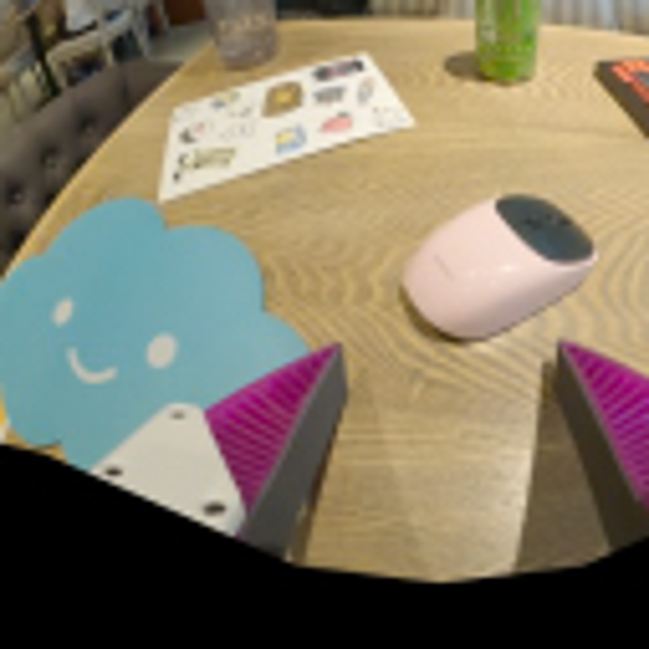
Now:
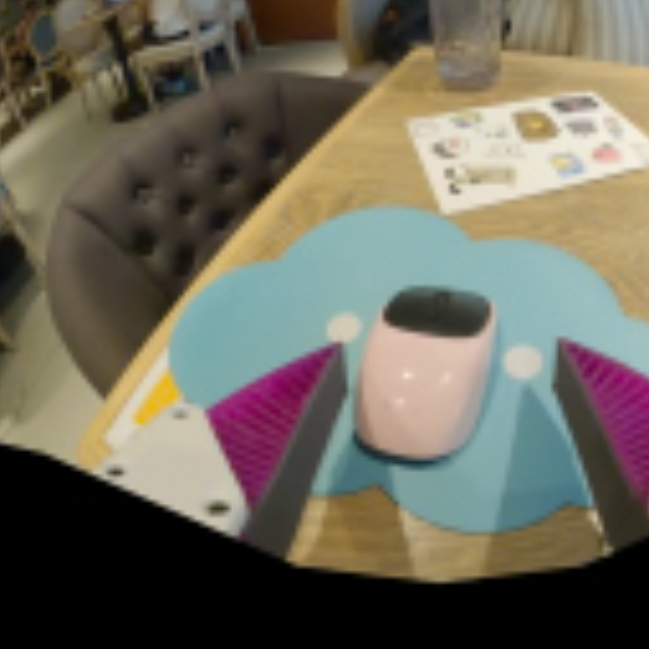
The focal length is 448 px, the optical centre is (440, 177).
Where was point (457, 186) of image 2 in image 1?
[180, 173]
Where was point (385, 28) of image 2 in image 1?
hidden
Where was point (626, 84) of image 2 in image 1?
[413, 41]
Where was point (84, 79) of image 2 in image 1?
[9, 81]
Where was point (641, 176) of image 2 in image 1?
[366, 145]
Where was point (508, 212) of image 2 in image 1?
[210, 196]
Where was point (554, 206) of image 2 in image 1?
[254, 188]
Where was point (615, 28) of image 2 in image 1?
out of view
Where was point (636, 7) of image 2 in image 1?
out of view
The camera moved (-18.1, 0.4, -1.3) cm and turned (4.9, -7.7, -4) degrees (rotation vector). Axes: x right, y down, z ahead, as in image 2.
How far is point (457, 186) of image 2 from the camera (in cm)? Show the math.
Match in image 1: (180, 173)
Lens distortion: too large to triangulate
Depth by eye ≈ 36.2 cm
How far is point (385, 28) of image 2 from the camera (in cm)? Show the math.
Match in image 1: hidden, so can't triangulate
Depth by eye ≈ 124.2 cm
